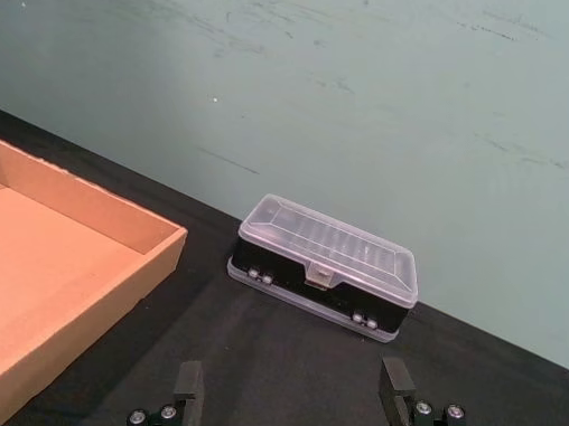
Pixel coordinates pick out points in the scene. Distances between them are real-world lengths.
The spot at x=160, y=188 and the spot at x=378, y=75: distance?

35.5 cm.

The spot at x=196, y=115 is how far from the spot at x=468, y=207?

45.0 cm.

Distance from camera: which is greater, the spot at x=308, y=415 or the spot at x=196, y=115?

The spot at x=196, y=115.

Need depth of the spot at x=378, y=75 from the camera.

63.5 cm.

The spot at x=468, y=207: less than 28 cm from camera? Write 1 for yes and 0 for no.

0

